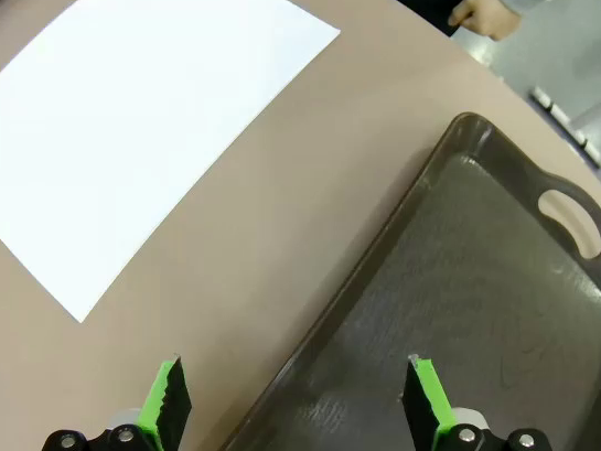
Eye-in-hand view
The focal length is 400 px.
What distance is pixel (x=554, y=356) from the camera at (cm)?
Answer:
I'd estimate 26.7 centimeters.
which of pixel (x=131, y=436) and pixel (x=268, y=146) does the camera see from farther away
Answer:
Looks like pixel (x=268, y=146).
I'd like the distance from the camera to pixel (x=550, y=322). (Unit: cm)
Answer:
It's roughly 27.4 centimeters from the lens.
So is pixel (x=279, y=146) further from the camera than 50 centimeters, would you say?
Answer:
no
